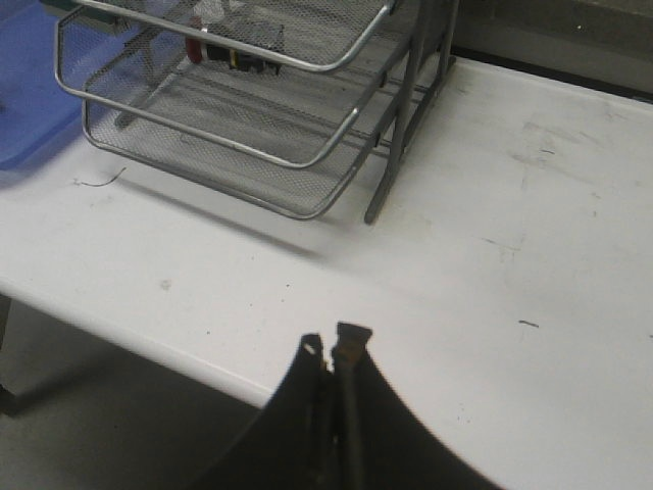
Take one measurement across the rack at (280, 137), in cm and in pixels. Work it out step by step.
Physical size ≈ 32.8 cm
Opposite edges: (84, 111), (424, 111)
Size in the image = 424 − 84 = 340 px
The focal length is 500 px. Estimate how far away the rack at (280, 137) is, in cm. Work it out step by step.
Depth = focal length × physical size ÷ size in the image = 500 × 32.8 ÷ 340 = 48.2 cm
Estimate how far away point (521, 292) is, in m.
0.409
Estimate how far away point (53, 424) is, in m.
1.045
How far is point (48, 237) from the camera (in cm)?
43.0
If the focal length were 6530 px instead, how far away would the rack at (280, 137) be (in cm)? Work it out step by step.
Depth = focal length × physical size ÷ size in the image = 6530 × 32.8 ÷ 340 = 630.0 cm
